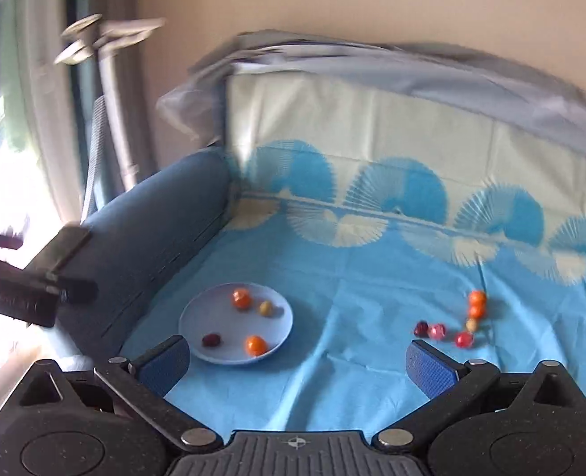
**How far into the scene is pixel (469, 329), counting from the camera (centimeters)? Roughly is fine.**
52 centimeters

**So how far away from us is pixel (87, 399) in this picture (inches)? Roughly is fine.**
3 inches

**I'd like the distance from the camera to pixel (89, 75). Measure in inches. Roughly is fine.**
32 inches

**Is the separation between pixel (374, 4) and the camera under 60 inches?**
yes

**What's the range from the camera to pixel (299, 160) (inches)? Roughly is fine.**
34 inches

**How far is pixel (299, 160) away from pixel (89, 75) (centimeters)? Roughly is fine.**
72 centimeters

